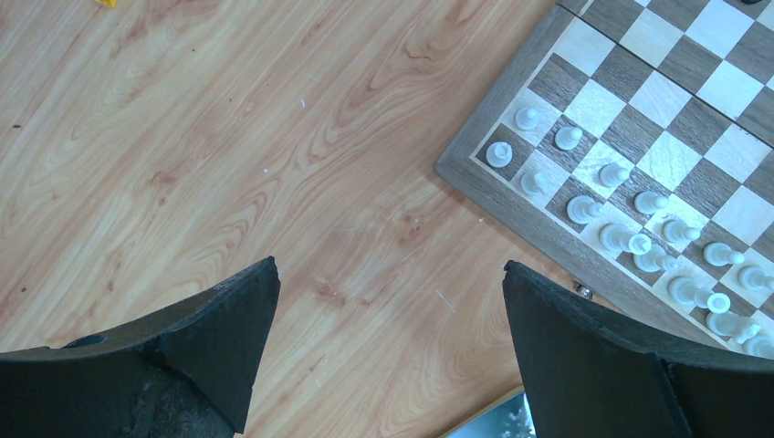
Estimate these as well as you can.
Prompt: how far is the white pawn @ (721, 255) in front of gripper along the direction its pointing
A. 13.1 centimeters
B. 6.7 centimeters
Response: B. 6.7 centimeters

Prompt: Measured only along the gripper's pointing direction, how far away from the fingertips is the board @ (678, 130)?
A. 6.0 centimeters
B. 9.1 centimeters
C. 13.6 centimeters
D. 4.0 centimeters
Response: C. 13.6 centimeters

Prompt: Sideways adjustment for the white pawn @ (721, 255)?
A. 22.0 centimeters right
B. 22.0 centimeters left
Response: A. 22.0 centimeters right

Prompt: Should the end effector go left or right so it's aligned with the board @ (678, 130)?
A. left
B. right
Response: B. right

